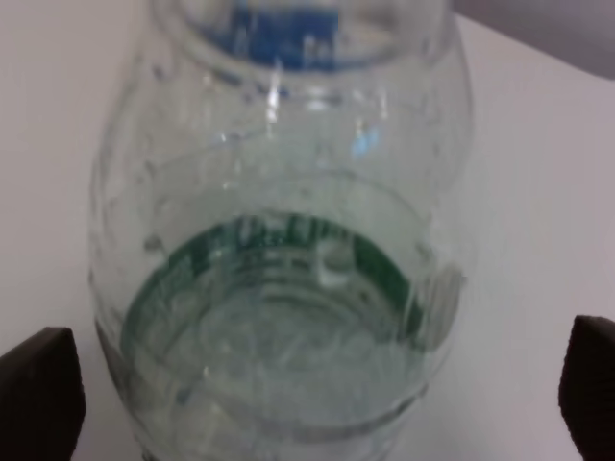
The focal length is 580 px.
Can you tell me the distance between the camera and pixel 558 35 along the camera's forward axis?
332mm

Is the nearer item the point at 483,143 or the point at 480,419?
the point at 480,419

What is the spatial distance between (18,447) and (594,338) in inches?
4.06

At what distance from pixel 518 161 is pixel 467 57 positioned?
0.220 ft

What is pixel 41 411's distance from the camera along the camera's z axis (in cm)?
10.3

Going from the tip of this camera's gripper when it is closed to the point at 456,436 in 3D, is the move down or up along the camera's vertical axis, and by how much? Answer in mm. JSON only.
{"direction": "down", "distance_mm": 31}

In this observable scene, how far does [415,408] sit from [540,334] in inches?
2.19

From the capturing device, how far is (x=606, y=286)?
8.57 inches

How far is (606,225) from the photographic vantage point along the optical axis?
0.235 metres

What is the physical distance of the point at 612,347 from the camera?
104mm

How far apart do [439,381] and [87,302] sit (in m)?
0.116

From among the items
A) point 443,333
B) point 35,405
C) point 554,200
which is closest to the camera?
point 35,405

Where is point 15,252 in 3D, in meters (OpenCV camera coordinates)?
(-0.099, 0.006, 0.199)

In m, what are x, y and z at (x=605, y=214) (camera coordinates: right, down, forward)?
(0.122, -0.008, 0.238)

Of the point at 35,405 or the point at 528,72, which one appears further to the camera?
the point at 528,72

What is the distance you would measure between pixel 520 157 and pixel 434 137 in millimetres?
37

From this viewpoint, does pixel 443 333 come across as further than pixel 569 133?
No

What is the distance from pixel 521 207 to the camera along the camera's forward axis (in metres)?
0.234

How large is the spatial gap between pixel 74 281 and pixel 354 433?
103 millimetres

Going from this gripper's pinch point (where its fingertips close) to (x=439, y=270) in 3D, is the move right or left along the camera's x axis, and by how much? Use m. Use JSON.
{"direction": "right", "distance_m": 0.044}

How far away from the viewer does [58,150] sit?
0.229 m

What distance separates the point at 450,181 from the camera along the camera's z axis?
9.29 inches

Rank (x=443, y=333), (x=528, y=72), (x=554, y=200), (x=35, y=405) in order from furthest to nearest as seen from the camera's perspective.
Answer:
(x=528, y=72)
(x=554, y=200)
(x=443, y=333)
(x=35, y=405)

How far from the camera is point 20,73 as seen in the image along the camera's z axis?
25.4cm

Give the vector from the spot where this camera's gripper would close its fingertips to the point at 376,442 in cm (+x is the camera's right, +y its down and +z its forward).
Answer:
(1.6, 3.0, 5.1)

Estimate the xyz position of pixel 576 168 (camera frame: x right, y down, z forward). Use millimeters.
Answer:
(116, -28, 250)

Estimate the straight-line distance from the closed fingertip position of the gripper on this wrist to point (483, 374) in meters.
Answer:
0.090
